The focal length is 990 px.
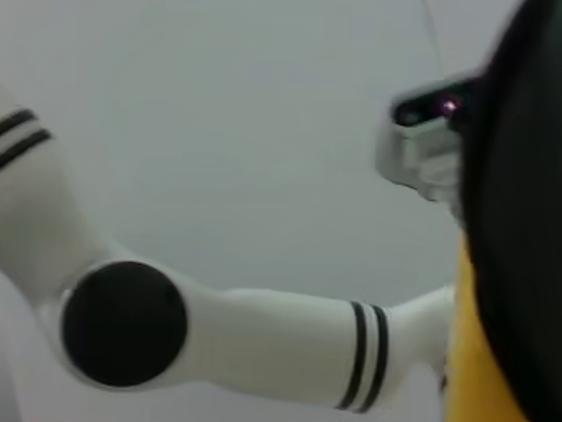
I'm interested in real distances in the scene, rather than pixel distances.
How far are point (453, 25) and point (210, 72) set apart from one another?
0.658 feet

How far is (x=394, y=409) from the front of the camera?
0.768 m

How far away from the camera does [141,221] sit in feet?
2.620

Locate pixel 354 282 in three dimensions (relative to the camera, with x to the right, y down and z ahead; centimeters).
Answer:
(5.8, 5.6, 78.0)

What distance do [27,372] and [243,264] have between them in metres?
0.192

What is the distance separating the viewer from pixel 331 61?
80.1cm

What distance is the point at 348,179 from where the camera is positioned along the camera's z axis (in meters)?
0.789

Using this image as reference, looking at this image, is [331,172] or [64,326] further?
[331,172]

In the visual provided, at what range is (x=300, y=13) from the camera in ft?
2.652

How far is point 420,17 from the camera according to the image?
2.622ft

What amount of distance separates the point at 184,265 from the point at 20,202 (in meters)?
0.282

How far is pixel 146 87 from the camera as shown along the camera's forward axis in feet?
2.668

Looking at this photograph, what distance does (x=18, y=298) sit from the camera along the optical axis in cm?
80.6

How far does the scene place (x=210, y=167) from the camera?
80.0 centimetres

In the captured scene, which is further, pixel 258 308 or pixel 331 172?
pixel 331 172

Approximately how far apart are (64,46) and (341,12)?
0.758 ft

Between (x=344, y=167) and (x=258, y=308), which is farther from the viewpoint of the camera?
(x=344, y=167)

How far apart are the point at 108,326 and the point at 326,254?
11.92 inches

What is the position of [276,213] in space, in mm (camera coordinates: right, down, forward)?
(-4, 2, 791)

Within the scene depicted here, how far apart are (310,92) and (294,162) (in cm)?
5.9

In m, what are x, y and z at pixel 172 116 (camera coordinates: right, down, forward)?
(-0.088, -0.077, 0.808)
